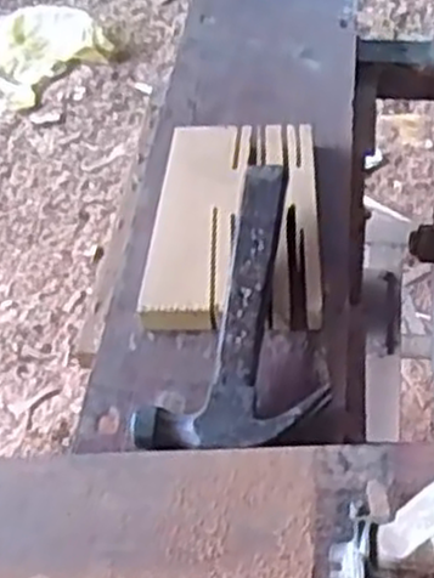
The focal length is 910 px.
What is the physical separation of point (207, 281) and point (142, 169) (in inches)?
7.21

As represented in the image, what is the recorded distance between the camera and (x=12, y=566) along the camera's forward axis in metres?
0.539

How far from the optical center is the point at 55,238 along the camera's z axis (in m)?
1.940

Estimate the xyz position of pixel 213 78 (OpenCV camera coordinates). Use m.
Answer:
(-0.002, -0.205, 0.895)

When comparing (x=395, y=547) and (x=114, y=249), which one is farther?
(x=114, y=249)

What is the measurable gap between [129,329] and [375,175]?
55.75 inches

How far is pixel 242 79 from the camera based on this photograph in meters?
0.883

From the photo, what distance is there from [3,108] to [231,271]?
1.727m

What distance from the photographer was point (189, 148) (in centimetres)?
79.6

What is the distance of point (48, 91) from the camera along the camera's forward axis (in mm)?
2304

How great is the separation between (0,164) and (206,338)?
155.6 centimetres

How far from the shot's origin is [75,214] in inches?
78.62

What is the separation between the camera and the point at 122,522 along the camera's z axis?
21.73 inches

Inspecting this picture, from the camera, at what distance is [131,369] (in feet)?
2.173

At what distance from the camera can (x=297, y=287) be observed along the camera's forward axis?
686mm

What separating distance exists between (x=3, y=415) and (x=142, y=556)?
115.0cm

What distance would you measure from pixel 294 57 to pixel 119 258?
0.308 meters

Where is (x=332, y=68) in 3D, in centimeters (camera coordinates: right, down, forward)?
(11.6, -22.0, 90.4)

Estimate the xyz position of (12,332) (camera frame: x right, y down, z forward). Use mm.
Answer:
(-382, 83, 1758)
